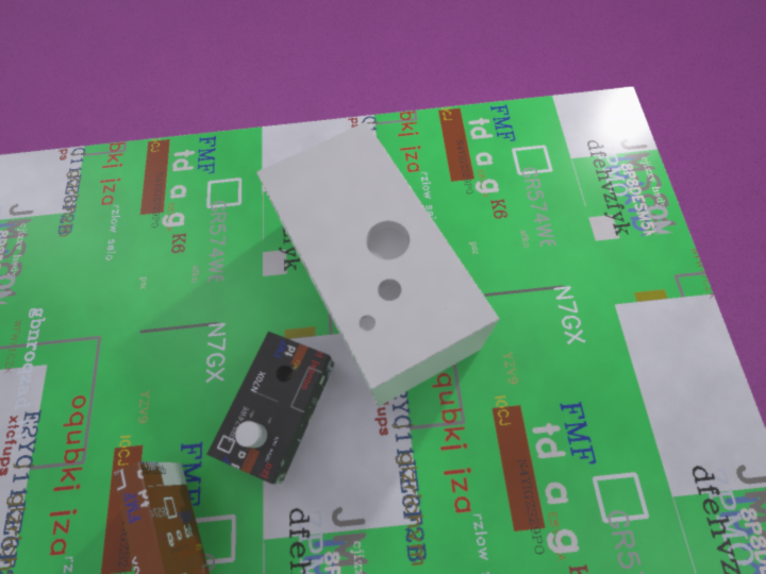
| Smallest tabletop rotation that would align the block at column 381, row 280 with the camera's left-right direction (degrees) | 61 |
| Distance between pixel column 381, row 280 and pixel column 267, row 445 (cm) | 13 |
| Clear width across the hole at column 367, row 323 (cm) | 1 |
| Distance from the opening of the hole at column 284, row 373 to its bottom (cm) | 1 |
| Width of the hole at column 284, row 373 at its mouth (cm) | 1 |
